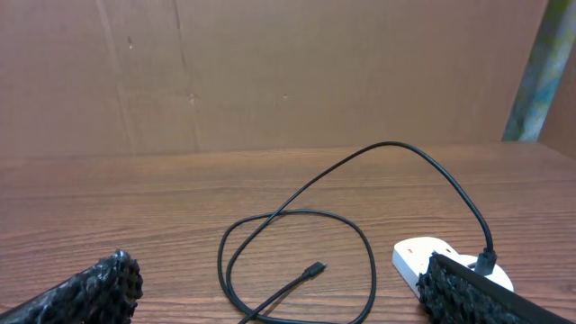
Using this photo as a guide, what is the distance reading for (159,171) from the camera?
0.557 m

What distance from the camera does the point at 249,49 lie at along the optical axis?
55.4 cm

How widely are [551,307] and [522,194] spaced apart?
0.730 ft

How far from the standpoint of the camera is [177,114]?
60.5cm

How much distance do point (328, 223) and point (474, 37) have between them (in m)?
0.459

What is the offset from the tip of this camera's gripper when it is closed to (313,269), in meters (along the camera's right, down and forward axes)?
(0.031, 0.085, 0.227)

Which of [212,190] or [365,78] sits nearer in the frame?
[212,190]

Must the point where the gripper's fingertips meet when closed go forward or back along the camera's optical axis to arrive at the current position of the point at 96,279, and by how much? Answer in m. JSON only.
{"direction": "back", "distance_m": 0.021}

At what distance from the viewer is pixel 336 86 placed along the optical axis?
582mm

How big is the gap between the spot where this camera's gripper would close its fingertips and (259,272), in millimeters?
253

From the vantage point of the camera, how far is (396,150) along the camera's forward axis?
60.5cm

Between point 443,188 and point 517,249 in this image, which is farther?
point 443,188

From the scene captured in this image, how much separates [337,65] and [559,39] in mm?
418

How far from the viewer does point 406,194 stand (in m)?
0.459

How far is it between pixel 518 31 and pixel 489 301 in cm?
67.3

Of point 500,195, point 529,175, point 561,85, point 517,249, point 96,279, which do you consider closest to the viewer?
point 96,279

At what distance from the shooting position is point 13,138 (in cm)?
62.4

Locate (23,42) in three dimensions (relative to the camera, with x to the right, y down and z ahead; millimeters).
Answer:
(-493, -223, 547)

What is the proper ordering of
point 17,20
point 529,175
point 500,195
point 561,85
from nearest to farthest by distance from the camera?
point 500,195 → point 529,175 → point 17,20 → point 561,85

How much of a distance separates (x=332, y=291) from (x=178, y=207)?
0.875ft

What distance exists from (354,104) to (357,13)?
0.551 feet

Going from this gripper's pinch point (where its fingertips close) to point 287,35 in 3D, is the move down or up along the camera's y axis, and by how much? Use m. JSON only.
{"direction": "up", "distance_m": 0.269}

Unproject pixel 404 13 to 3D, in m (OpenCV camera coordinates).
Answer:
(0.217, -0.268, 0.529)

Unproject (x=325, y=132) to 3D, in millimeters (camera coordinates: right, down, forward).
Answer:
(85, -60, 622)

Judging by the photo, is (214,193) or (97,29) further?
(97,29)

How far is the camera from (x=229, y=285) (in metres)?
0.311

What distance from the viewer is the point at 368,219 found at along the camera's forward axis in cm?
40.8
